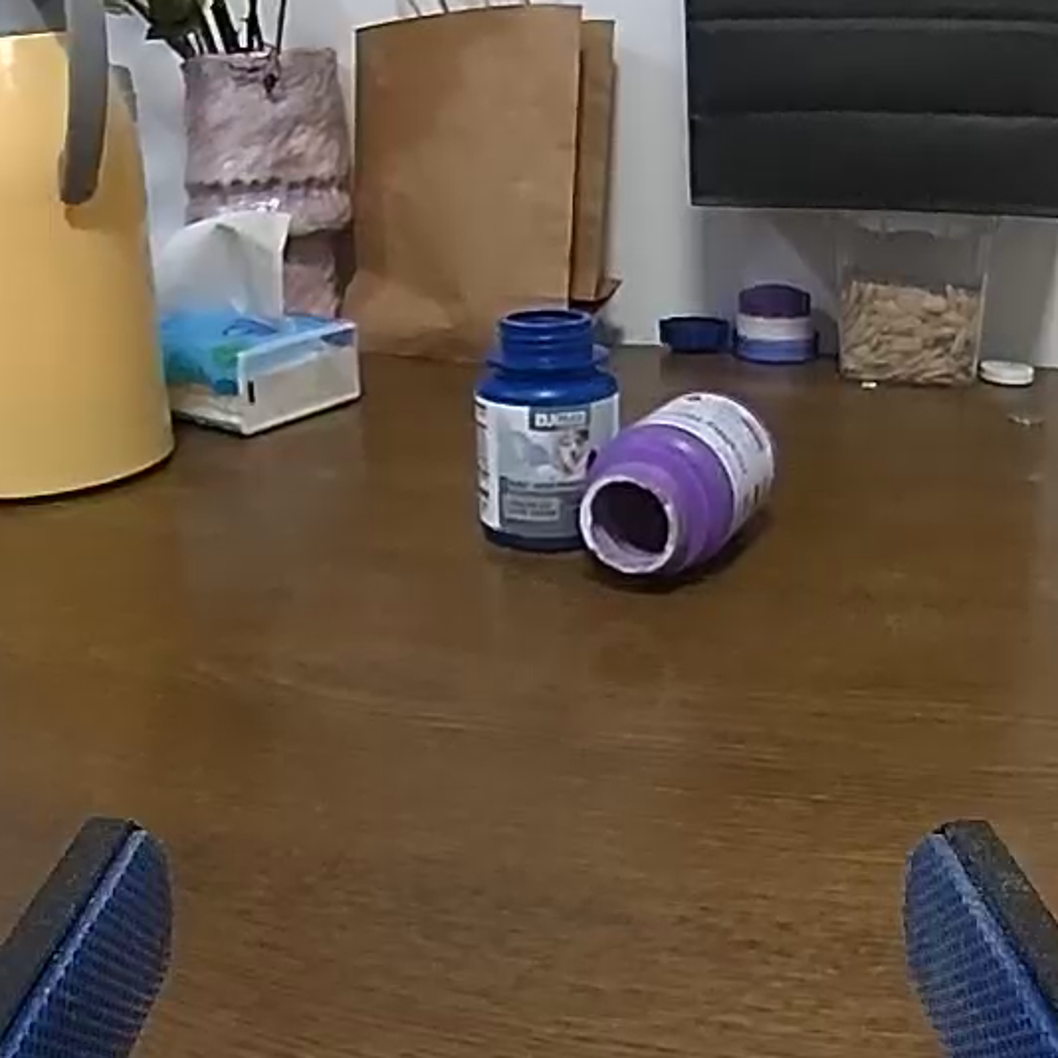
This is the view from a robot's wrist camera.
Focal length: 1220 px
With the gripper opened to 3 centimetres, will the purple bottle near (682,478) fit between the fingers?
no
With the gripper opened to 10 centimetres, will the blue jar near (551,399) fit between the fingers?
yes
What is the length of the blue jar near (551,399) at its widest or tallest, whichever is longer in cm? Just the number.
10.5
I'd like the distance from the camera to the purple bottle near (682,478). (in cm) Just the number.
48.0
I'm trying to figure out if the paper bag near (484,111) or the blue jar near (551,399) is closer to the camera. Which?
blue jar
